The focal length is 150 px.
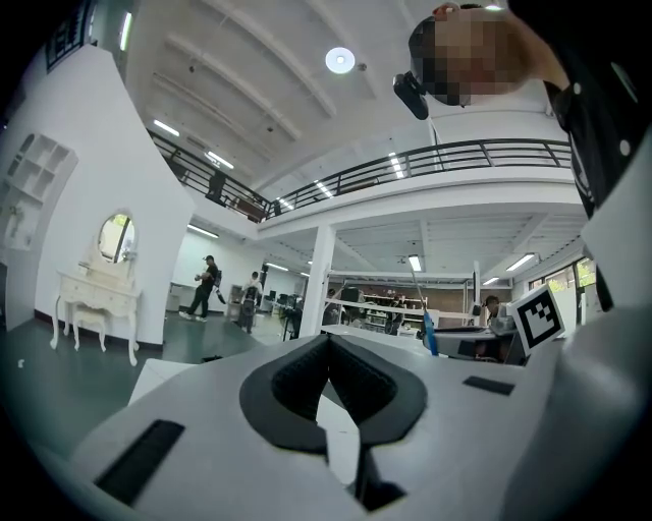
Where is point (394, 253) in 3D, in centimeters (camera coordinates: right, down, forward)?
(184.5, -12.2, 396.0)

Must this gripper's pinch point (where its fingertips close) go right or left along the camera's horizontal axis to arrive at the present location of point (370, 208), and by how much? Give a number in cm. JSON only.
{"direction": "right", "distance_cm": 62.2}

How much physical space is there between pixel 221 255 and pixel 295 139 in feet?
15.261

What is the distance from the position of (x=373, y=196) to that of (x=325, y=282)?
146.1cm

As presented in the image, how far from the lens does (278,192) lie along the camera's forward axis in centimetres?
756.3

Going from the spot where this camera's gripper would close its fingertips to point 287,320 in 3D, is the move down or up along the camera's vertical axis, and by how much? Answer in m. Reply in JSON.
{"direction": "down", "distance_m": 1.131}

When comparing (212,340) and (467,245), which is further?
(467,245)

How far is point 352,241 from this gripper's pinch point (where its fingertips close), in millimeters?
3762

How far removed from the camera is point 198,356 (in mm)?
1524

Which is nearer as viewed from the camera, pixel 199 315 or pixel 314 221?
pixel 314 221

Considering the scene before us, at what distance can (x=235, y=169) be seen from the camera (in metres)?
5.691

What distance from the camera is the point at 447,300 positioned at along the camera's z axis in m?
5.264

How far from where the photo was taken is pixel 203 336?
222.6 cm

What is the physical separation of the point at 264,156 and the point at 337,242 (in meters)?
4.836

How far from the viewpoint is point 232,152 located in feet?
16.295

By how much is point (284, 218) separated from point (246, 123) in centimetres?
422.3

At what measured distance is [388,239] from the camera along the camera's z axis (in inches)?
129.04

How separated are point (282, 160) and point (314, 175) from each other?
5.783 ft

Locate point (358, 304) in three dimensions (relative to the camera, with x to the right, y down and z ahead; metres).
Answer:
(0.421, 0.623, 1.986)

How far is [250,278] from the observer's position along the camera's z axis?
4.927 metres

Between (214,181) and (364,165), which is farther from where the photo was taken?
(214,181)

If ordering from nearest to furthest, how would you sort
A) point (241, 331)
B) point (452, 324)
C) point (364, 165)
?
point (364, 165), point (241, 331), point (452, 324)

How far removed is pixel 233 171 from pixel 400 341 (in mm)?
8131

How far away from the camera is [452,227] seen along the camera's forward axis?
2.283 meters

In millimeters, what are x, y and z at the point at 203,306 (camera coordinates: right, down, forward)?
(-3270, 1290, 3342)

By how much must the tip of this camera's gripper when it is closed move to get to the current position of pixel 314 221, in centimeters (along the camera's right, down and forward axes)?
(-23.0, -72.6, 261.7)

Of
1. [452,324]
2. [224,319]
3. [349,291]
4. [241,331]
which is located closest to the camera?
[349,291]
